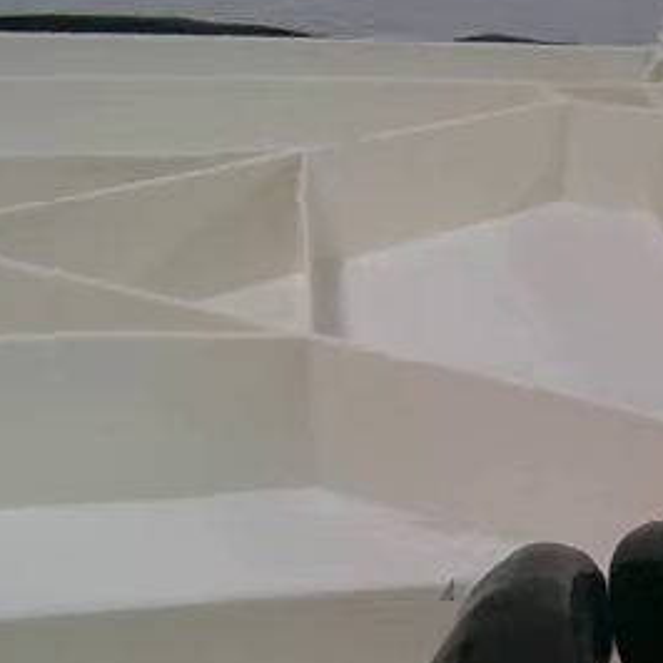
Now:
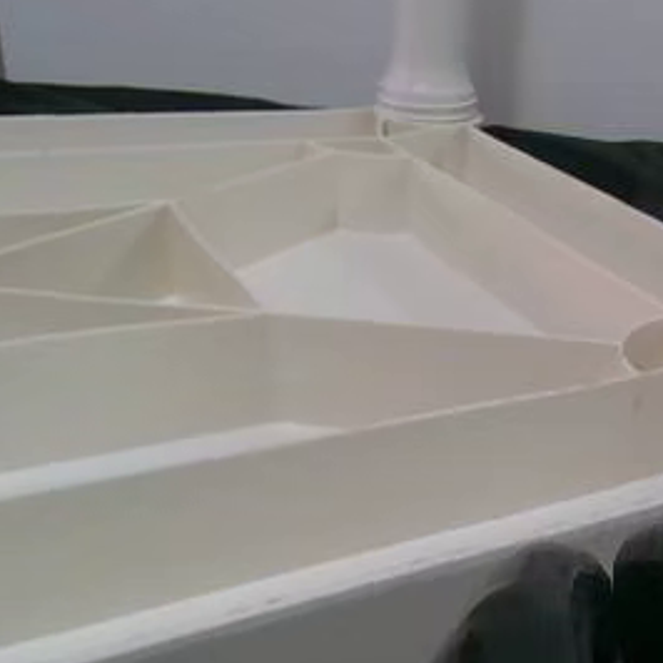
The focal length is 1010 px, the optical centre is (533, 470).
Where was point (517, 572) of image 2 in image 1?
on the gripper
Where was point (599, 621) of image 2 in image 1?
on the gripper
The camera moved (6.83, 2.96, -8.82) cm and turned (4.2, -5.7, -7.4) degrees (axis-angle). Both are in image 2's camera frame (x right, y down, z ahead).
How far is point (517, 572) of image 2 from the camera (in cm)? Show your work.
In image 1: it moves with the camera, so can't triangulate
Estimated depth: about 9.0 cm
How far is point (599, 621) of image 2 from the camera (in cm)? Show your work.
In image 1: it moves with the camera, so can't triangulate
Estimated depth: about 9.1 cm
